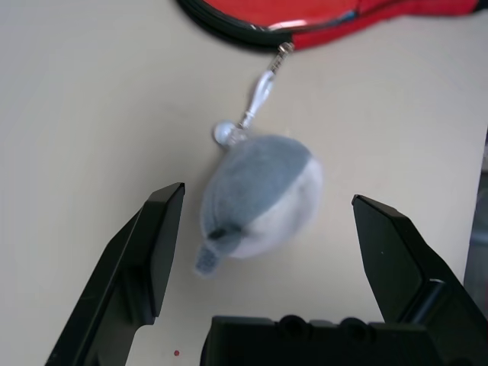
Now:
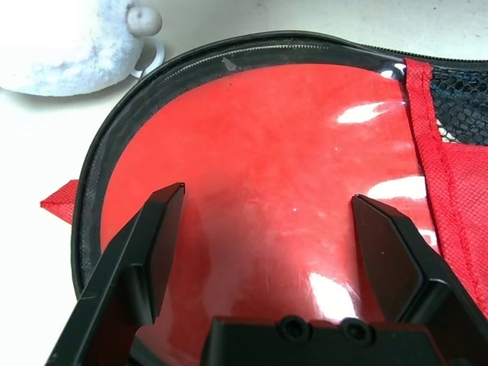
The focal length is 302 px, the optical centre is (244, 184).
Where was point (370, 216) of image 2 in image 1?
on the gripper
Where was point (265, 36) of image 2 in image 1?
out of view
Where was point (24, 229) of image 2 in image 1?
out of view
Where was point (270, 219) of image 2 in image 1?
out of view
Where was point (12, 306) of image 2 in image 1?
[137, 28]
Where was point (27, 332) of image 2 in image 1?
[148, 40]
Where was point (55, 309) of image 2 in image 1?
[161, 29]
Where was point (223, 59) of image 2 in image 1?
out of view
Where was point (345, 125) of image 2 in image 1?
out of view
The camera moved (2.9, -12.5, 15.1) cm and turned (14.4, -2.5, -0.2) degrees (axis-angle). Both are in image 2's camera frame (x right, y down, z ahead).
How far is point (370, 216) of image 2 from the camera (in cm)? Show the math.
Match in image 1: it moves with the camera, so can't triangulate
Depth ~ 11.1 cm
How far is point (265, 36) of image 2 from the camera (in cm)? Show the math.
Match in image 1: out of view, so can't triangulate
Depth ~ 15.4 cm
